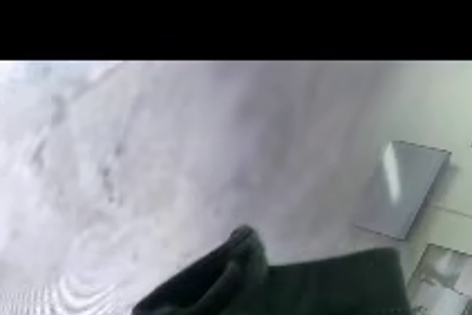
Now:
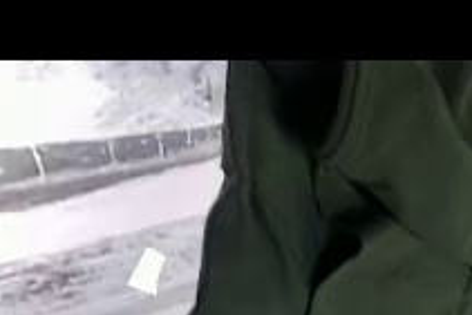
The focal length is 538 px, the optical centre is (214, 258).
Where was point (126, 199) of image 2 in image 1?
out of view
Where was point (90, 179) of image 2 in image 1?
out of view
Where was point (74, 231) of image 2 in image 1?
out of view
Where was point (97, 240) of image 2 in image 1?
out of view
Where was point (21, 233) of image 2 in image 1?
out of view
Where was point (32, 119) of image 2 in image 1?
out of view
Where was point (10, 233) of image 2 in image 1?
out of view
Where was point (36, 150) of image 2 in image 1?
out of view
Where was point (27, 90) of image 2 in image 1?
out of view
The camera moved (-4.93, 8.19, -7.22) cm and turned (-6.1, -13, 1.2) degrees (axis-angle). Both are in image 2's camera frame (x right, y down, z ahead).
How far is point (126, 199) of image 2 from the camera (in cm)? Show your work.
Match in image 1: out of view, so can't triangulate
Depth: about 21.5 cm
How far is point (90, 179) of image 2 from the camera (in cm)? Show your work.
Match in image 1: out of view, so can't triangulate
Depth: about 20.1 cm
